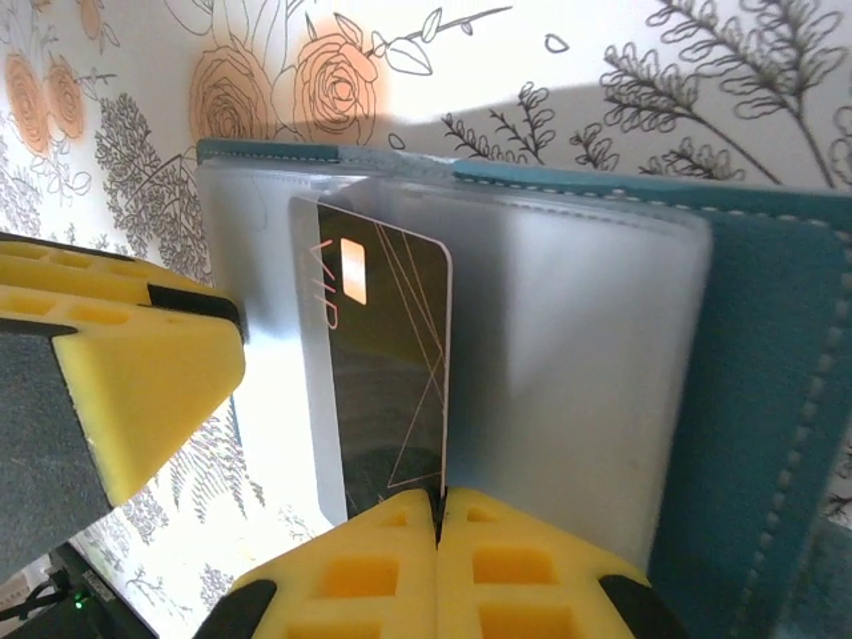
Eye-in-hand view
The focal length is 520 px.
Gripper needs to face the half-exposed VIP card. What's the shift across and up/down? Report lengths in centimeters.
=> 0.9 cm left, 4.1 cm up
Please estimate how far the half-exposed VIP card lies ahead of the gripper tips along its pointing axis. Report lengths in centimeters.
=> 1.1 cm
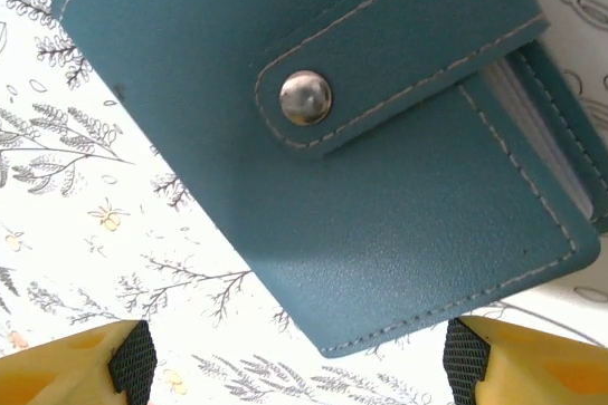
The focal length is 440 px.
Gripper needs to face the snap button. What's the shift across and up/down? Report lengths in centimeters.
=> 0.1 cm right, 5.2 cm up
Please estimate how far the teal wallet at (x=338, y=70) lies ahead of the gripper tips along its pointing axis. Report lengths in centimeters.
=> 0.5 cm
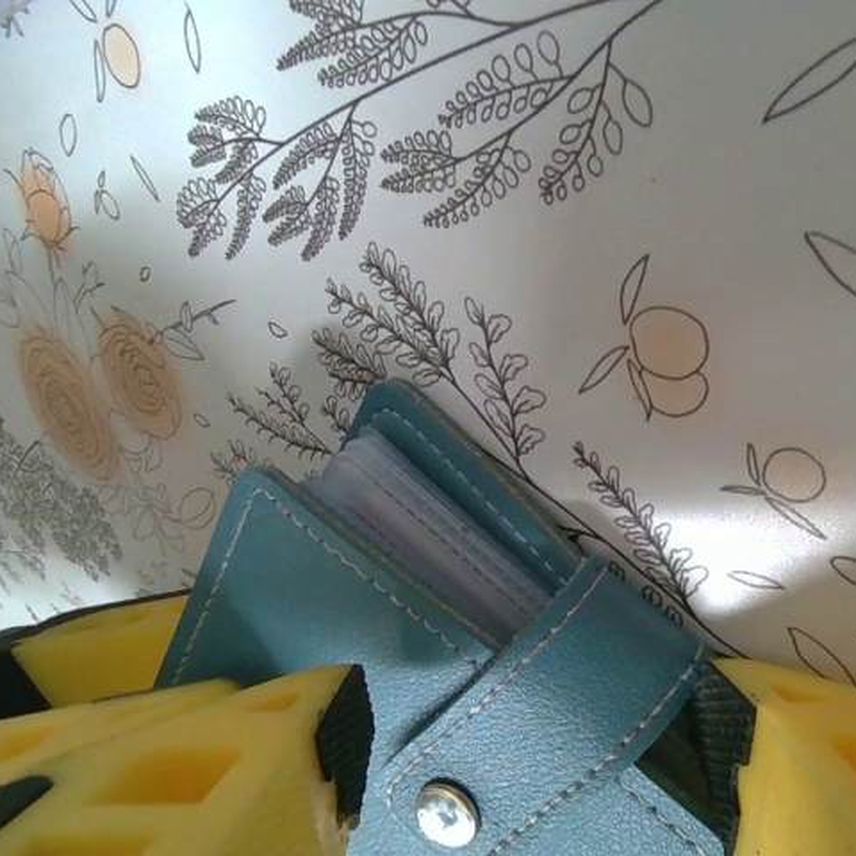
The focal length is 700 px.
Gripper needs to face the snap button. What's the shift across and up/down? Report lengths in centimeters.
=> 1.3 cm left, 2.0 cm down
